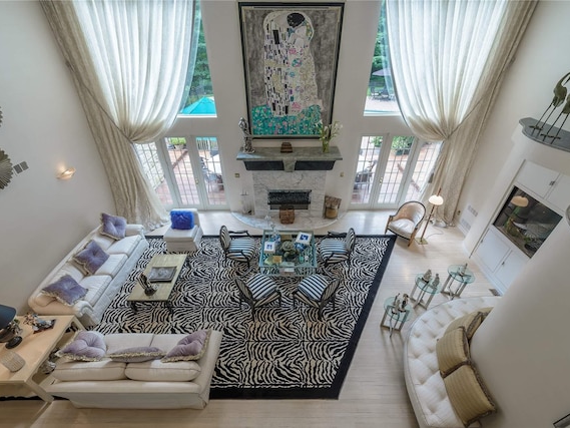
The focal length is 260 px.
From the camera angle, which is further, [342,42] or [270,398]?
[342,42]

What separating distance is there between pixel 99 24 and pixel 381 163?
6619 mm

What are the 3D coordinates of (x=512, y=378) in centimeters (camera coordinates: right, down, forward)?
(240, 173, 278)

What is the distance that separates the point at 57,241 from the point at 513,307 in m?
7.10

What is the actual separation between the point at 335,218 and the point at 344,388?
4.20 meters

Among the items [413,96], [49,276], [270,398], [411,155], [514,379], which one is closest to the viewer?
[514,379]

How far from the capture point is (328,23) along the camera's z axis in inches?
196

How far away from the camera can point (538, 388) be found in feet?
8.11

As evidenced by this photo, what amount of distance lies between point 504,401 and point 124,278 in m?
6.26

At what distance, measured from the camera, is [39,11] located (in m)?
4.63

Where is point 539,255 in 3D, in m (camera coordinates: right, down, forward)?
(2.56, 0.41, 2.64)

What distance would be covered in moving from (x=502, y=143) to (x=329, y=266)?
14.6 ft

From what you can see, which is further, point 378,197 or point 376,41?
point 378,197

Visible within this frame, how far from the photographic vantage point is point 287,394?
12.5ft

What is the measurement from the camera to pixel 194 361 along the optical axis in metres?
3.39

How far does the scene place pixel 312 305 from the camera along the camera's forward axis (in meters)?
4.65

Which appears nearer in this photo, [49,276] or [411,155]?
[49,276]

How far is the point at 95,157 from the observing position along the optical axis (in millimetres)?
5996

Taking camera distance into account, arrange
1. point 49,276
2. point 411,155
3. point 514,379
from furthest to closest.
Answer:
point 411,155 → point 49,276 → point 514,379

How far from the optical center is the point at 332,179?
22.9 feet

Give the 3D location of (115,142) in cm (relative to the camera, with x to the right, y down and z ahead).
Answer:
(-379, -160, 597)

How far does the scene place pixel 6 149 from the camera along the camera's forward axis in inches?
163

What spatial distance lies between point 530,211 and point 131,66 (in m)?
7.96
